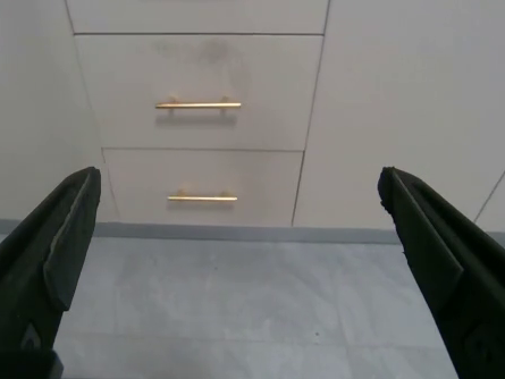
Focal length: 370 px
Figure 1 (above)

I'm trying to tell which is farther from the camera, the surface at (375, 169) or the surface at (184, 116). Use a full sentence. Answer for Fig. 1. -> Ranking the surface at (375, 169) and the surface at (184, 116) by depth, the farther comes out as the surface at (375, 169).
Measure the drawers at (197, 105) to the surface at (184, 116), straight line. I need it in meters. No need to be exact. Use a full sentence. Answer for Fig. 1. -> The drawers at (197, 105) and the surface at (184, 116) sit about 0.04 m from each other.
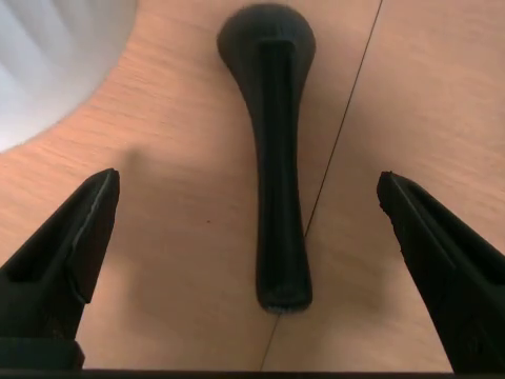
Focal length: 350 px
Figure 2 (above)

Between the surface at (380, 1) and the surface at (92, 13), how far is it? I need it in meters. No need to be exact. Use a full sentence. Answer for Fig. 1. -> The direct distance between the surface at (92, 13) and the surface at (380, 1) works out to 0.41 m.
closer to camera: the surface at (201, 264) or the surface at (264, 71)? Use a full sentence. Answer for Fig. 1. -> Comparing how far the surface at (201, 264) and the surface at (264, 71) are from the camera, the nearer is the surface at (264, 71).
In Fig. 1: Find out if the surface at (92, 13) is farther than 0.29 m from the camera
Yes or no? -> yes
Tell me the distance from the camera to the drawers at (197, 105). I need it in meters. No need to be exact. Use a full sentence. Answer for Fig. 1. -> In camera coordinates, the drawers at (197, 105) have a depth of 0.61 m.
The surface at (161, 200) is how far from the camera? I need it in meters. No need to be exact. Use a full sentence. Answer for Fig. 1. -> Looking through the camera, the surface at (161, 200) is about 0.77 m away.
